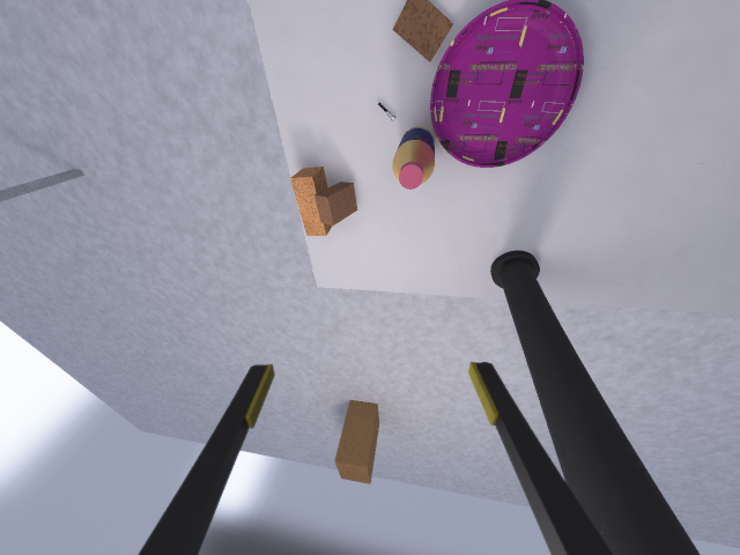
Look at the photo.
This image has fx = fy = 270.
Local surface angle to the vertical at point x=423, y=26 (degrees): 90
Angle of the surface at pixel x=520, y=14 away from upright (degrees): 60
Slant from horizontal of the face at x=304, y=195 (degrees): 0
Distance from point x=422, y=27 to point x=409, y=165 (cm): 21.2
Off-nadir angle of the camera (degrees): 39
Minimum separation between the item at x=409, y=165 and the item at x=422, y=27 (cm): 8.3
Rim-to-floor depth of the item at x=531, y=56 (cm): 1.8
